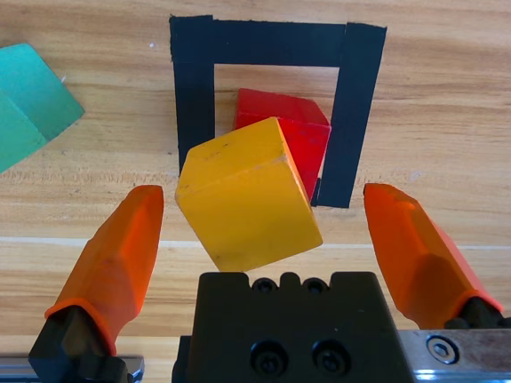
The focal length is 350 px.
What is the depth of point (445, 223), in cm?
22.0
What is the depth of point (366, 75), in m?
0.18
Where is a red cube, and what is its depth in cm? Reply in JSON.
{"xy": [305, 125], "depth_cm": 14.5}
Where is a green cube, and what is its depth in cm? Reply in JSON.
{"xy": [20, 107], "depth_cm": 13.9}
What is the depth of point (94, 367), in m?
0.08
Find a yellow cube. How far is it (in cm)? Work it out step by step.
Pixel: (242, 196)
Endpoints: (188, 221), (300, 179)
Apparent span = sqrt((300 - 188)^2 + (221 - 179)^2) = 120 px
True span: about 4.0 cm
Distance = focal length * true span / apparent span = 350 * 4.0 / 120 = 11.7 cm
